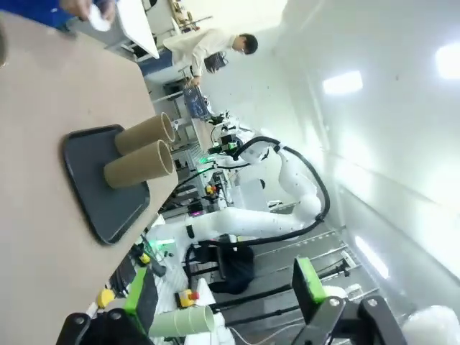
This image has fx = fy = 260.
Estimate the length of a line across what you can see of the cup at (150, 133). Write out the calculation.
Actual size ≈ 16.7 cm
Edges: (117, 148), (171, 125)
Size in pixels = sqrt((171 - 117)^2 + (148 - 125)^2) = 59 px
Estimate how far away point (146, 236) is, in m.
0.993
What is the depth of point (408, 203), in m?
2.118
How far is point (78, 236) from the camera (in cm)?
42.4
